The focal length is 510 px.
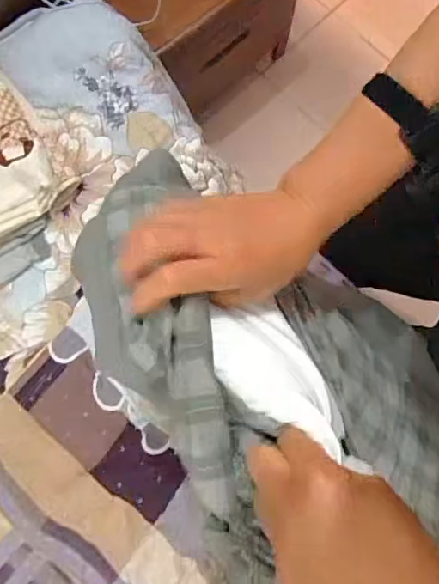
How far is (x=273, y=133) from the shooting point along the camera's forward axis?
1531 millimetres

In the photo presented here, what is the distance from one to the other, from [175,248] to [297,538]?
0.18 m

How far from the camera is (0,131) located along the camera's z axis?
2.425 ft

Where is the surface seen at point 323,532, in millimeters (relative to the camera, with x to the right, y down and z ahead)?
(56, 124, 307)

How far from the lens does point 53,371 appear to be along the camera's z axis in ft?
2.53

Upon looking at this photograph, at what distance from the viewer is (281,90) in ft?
4.73

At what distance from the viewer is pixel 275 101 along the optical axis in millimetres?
1459

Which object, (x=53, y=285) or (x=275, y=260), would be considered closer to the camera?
(x=275, y=260)

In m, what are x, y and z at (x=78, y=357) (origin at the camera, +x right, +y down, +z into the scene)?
(-0.204, 0.085, 0.773)

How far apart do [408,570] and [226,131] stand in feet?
4.38

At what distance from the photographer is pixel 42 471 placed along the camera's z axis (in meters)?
0.76

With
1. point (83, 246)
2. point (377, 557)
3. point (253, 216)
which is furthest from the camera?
point (83, 246)

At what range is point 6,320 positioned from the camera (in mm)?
779

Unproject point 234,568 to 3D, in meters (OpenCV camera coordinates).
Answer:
(0.010, 0.182, 0.397)

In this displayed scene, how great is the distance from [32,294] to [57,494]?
0.27m

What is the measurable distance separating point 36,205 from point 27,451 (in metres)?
0.34

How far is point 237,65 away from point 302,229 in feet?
3.62

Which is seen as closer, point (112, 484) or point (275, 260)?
point (275, 260)

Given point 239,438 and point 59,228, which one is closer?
point 239,438

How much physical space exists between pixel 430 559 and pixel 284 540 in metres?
0.08

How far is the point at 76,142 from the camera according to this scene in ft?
2.59

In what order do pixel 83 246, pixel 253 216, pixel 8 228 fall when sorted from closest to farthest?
pixel 253 216 → pixel 83 246 → pixel 8 228

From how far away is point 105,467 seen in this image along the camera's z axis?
75.8 cm
